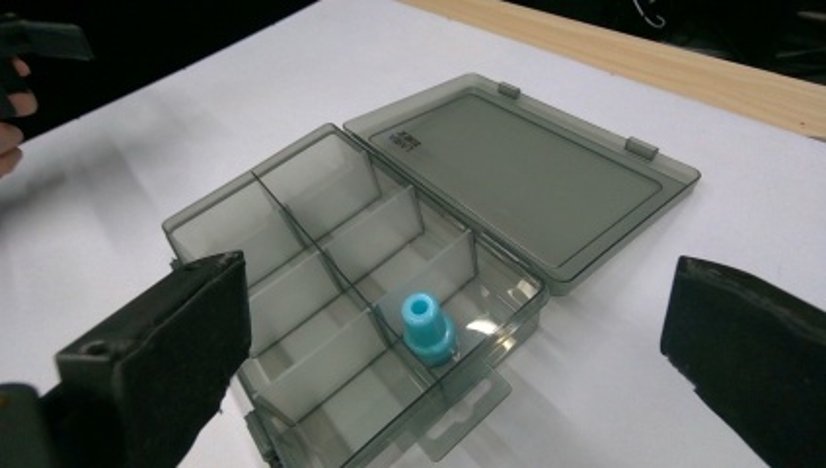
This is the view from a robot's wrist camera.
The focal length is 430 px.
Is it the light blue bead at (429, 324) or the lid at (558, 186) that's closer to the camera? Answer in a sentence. The nearer to the camera, of the light blue bead at (429, 324) and the lid at (558, 186), is the light blue bead.
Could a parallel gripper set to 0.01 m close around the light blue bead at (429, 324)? No.
